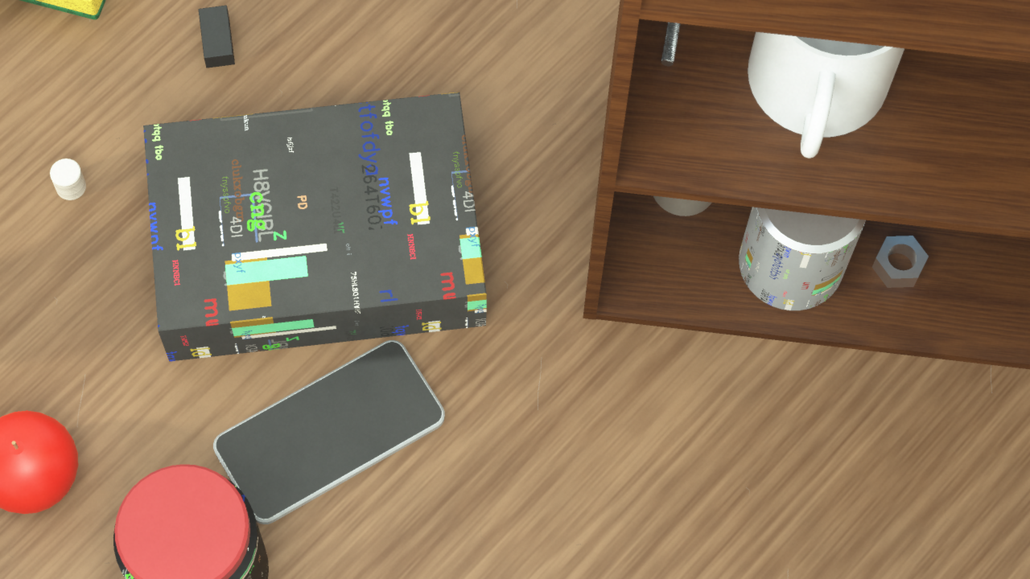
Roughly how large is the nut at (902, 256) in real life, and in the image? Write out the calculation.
Physical size ≈ 4.1 cm
Edge pixels: (887, 287), (913, 235)
Size in pixels = √((913 − 887)² + (287 − 235)²) = 58 px
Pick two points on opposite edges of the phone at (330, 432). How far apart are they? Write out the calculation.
Physical size ≈ 7.2 cm
Edge pixels: (304, 387), (354, 475)
Size in pixels = √((354 − 304)² + (475 − 387)²) = 101 px
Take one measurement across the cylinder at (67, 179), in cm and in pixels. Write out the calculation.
Physical size ≈ 3.0 cm
Edge pixels: (60, 160), (76, 199)
Size in pixels = √((76 − 60)² + (199 − 160)²) = 42 px
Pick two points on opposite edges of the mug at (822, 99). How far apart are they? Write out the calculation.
Physical size ≈ 7.9 cm
Edge pixels: (751, 91), (881, 106)
Size in pixels = √((881 − 751)² + (106 − 91)²) = 131 px
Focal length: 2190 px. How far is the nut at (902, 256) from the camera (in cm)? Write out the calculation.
Distance from the camera = focal length × physical size ÷ size in pixels = 2190 × 4.1 ÷ 58 = 154.8 cm
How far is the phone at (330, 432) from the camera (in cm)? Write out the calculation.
Distance from the camera = focal length × physical size ÷ size in pixels = 2190 × 7.2 ÷ 101 = 156.1 cm
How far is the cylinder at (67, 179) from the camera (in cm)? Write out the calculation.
Distance from the camera = focal length × physical size ÷ size in pixels = 2190 × 3.0 ÷ 42 = 156.4 cm
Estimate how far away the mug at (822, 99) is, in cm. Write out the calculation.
Distance from the camera = focal length × physical size ÷ size in pixels = 2190 × 7.9 ÷ 131 = 132.1 cm
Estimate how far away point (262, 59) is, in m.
1.607
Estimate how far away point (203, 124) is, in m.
1.519
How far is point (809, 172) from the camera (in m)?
1.333
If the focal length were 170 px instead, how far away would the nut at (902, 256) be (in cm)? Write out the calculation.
Distance from the camera = focal length × physical size ÷ size in pixels = 170 × 4.1 ÷ 58 = 12.0 cm
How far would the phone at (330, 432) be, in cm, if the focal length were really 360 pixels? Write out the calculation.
Distance from the camera = focal length × physical size ÷ size in pixels = 360 × 7.2 ÷ 101 = 25.7 cm
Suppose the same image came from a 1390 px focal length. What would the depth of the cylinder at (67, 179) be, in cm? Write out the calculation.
Distance from the camera = focal length × physical size ÷ size in pixels = 1390 × 3.0 ÷ 42 = 99.3 cm
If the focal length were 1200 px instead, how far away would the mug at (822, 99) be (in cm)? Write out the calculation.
Distance from the camera = focal length × physical size ÷ size in pixels = 1200 × 7.9 ÷ 131 = 72.4 cm
